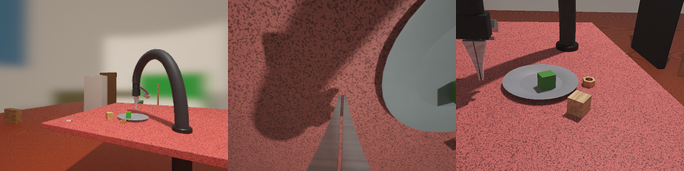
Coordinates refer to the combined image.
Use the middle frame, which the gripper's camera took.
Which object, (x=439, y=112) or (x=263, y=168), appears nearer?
(x=439, y=112)

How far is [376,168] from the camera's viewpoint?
268 mm

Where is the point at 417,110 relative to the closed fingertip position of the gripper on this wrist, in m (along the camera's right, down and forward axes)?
(0.108, 0.023, 0.030)

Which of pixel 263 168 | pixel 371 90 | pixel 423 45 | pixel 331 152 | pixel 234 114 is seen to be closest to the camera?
pixel 331 152

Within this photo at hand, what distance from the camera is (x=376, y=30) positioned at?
11.6cm

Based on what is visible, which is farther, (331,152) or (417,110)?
(417,110)

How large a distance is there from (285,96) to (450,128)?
25.8 cm

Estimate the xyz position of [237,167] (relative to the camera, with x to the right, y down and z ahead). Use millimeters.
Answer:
(-280, 219, 291)

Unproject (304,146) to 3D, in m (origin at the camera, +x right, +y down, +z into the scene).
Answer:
(-0.079, 0.131, 0.232)

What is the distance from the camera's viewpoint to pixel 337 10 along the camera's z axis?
4.28 inches

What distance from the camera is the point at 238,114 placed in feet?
0.619

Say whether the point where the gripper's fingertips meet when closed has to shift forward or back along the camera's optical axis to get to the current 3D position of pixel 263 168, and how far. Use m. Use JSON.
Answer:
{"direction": "forward", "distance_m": 0.163}

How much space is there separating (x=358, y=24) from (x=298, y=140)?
232 millimetres

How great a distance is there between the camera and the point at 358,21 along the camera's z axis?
0.113 metres

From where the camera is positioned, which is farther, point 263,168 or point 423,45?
point 263,168

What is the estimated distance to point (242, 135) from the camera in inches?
8.60

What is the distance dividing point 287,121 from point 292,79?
3.45 inches

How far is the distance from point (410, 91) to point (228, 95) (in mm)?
268

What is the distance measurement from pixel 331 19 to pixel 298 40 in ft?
0.144

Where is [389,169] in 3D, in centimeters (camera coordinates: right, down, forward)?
(11.7, 20.7, 26.8)

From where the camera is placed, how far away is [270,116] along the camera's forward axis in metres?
0.188

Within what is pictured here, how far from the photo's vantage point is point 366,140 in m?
0.213

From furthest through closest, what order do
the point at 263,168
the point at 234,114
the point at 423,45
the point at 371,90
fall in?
the point at 263,168 > the point at 234,114 > the point at 371,90 > the point at 423,45

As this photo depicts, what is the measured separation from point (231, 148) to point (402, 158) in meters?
0.385

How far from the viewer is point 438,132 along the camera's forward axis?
0.195 m

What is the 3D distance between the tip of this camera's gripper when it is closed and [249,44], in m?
0.126

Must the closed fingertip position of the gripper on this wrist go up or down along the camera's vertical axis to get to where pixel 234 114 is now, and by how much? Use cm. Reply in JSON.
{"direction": "down", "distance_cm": 3.6}
